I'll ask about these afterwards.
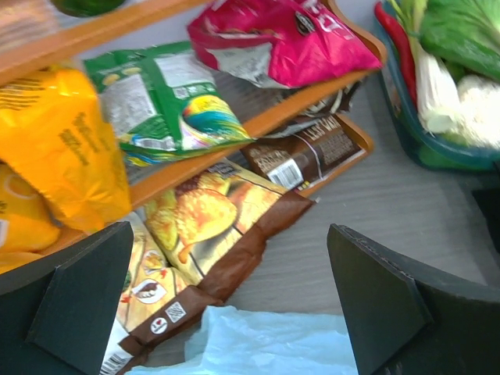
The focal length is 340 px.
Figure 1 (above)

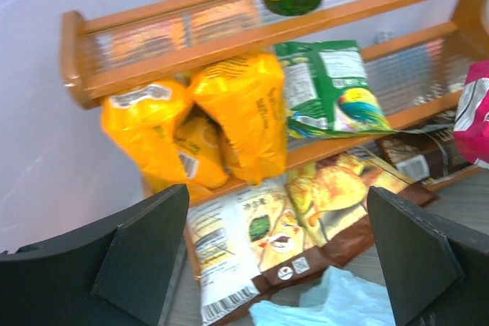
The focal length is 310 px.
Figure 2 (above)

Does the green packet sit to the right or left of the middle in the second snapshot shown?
right
